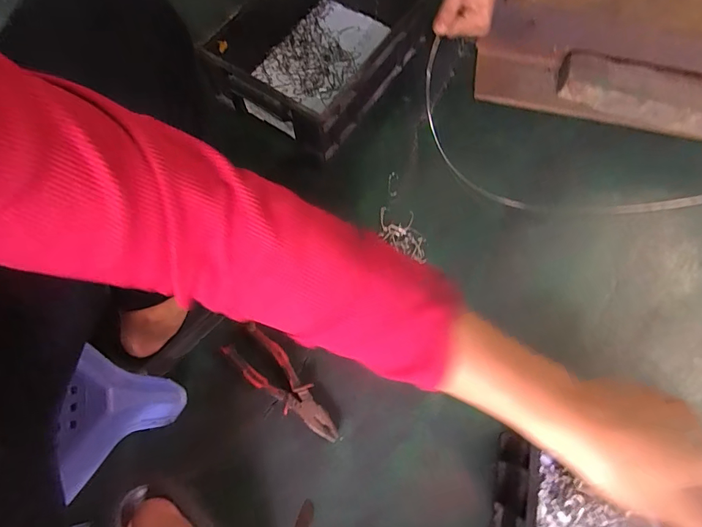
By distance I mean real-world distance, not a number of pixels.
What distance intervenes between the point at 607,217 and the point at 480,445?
42.2cm

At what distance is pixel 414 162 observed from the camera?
735 mm

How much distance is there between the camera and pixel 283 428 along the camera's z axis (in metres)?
0.590

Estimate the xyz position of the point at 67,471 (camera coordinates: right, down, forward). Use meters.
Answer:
(-0.300, 0.220, 0.450)

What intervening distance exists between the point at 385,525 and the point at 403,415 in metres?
0.141

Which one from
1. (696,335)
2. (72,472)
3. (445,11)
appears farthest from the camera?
(696,335)

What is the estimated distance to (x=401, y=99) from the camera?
0.790m

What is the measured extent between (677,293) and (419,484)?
509 millimetres

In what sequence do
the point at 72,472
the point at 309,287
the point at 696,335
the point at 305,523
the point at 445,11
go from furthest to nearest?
the point at 696,335
the point at 445,11
the point at 72,472
the point at 305,523
the point at 309,287

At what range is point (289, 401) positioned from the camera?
590mm

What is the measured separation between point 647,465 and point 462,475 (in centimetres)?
39.9

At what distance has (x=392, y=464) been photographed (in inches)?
22.95

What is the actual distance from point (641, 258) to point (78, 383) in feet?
2.659

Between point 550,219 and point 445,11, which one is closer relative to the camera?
point 445,11

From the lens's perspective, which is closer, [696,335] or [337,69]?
[696,335]

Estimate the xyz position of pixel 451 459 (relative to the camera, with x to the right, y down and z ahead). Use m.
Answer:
(0.138, 0.266, 0.580)

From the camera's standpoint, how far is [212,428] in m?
0.578

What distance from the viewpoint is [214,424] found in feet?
1.907

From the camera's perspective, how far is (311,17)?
0.820m

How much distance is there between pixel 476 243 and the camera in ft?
2.269

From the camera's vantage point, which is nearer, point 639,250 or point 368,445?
point 368,445

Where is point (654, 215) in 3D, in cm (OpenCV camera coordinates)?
(51.1, -8.1, 71.7)

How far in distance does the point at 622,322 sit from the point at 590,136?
327 millimetres
